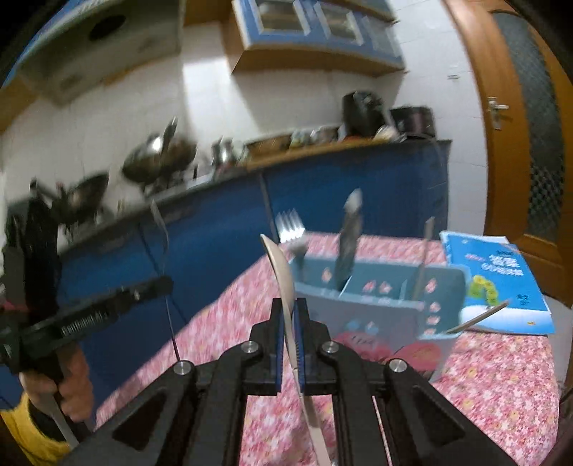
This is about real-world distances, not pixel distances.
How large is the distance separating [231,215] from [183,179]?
0.327 meters

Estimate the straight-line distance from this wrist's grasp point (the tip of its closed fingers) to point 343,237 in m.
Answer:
0.120

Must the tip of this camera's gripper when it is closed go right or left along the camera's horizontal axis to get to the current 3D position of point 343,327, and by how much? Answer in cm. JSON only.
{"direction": "right", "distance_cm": 5.1}

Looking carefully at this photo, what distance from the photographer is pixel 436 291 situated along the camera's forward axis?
0.189 metres

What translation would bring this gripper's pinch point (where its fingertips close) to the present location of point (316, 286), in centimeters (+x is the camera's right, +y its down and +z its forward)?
(3.5, 1.0, 14.1)

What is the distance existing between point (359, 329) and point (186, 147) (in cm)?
75.4

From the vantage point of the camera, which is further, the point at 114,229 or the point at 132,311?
the point at 132,311

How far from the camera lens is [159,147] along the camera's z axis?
0.570 meters

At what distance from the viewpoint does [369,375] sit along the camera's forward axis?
6.6cm

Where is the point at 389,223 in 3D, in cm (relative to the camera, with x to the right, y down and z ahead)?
(47.1, -12.0, 93.7)

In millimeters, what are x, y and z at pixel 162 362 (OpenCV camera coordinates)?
(-196, 177, 271)

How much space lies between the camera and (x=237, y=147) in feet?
3.234

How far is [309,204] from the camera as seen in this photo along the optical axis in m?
0.722

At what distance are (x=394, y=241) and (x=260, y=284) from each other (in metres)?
0.306

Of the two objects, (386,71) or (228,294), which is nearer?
(228,294)

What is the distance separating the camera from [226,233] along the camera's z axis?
2.066 ft

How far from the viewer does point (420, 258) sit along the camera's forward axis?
0.371 metres

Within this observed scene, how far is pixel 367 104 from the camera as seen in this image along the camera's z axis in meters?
0.898

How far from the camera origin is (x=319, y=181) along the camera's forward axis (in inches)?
27.98

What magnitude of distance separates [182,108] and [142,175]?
504 millimetres

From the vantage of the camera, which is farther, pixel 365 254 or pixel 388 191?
pixel 388 191

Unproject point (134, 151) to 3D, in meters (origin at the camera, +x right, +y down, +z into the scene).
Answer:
(-0.541, -0.347, 0.583)

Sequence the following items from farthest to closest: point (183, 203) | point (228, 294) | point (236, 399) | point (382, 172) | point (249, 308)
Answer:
point (382, 172), point (183, 203), point (228, 294), point (249, 308), point (236, 399)

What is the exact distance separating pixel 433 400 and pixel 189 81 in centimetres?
128.6

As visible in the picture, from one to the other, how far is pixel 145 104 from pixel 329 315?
1199 millimetres

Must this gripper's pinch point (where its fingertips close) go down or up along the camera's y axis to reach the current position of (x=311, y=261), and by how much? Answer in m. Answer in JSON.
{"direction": "up", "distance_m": 0.022}

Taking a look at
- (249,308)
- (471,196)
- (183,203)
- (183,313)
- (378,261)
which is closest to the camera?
(378,261)
